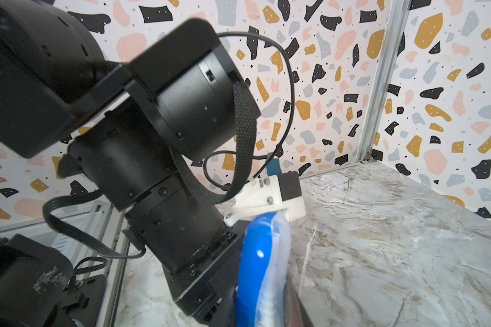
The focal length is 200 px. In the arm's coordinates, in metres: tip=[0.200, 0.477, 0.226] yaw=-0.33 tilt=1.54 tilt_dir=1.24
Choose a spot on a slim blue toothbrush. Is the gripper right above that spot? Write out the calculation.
Slim blue toothbrush: pixel (257, 268)
Where the gripper would land: (261, 296)
Offset right in the picture ≈ -0.002 m
Offset up in the picture ≈ -0.006 m, ignoring height (the point only appears above the landing spot because of the viewpoint)
Picture right, in the arm's axes = (cos(yaw), sin(yaw)) = (cos(-0.33), sin(-0.33)) = (0.946, -0.324)
Picture up, in the arm's axes = (-sin(yaw), cos(yaw)) = (0.324, 0.946)
Move = offset right × picture right + offset up × picture up = -0.002 × (0.946, -0.324) + (-0.006) × (0.324, 0.946) = (-0.004, -0.005) m
Target = tip + move = (0.200, 0.477) + (-0.004, -0.005) = (0.196, 0.472) m
Distance to move = √((-0.004)² + (-0.005)²) = 0.006 m
Lined up (within 0.02 m)? 0.006 < 0.02, so yes
